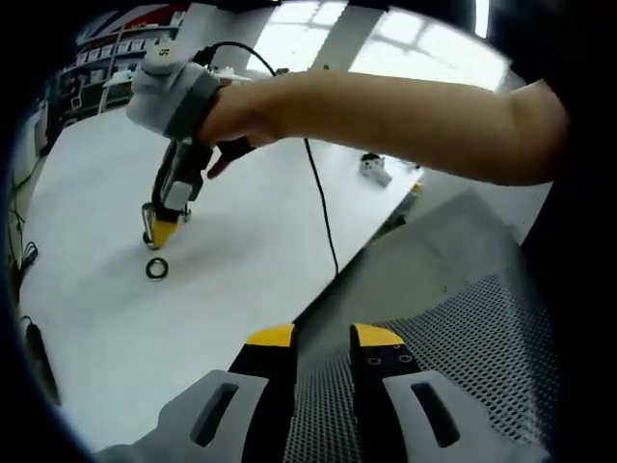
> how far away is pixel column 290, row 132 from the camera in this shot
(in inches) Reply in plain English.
Seen from the camera, pixel column 290, row 132 lies at a depth of 6.0 inches.
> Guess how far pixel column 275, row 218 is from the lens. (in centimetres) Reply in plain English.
Seen from the camera, pixel column 275, row 218 lies at a depth of 37.7 centimetres.
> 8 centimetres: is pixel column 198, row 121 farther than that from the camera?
yep
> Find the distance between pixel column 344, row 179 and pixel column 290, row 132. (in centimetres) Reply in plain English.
Measured in 3D, the distance from pixel column 344, row 179 to pixel column 290, row 132 is 51.8 centimetres.
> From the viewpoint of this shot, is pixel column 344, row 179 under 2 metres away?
yep
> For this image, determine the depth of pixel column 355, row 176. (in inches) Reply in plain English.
The z-distance from the camera to pixel column 355, row 176 is 28.3 inches.
